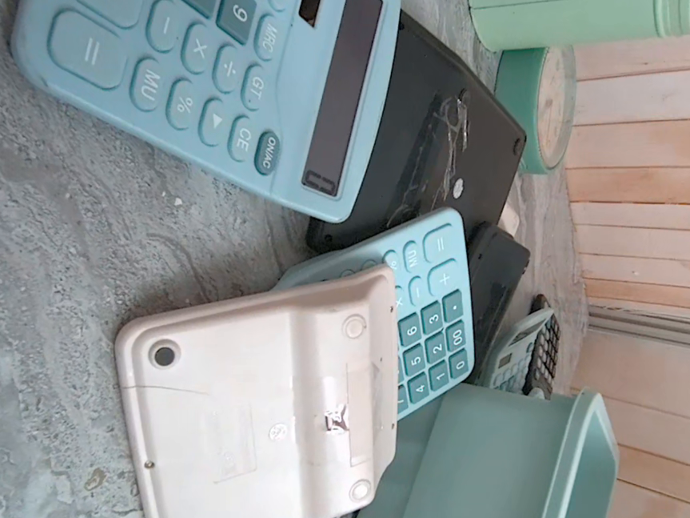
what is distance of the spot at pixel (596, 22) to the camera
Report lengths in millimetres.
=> 382mm
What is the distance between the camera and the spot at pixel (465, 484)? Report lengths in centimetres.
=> 33.6cm
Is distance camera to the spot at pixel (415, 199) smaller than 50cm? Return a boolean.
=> true
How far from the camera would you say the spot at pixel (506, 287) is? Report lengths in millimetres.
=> 390mm
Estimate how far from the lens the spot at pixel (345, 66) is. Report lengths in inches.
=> 10.5in
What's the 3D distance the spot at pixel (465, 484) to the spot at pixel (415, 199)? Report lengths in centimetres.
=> 17.6cm
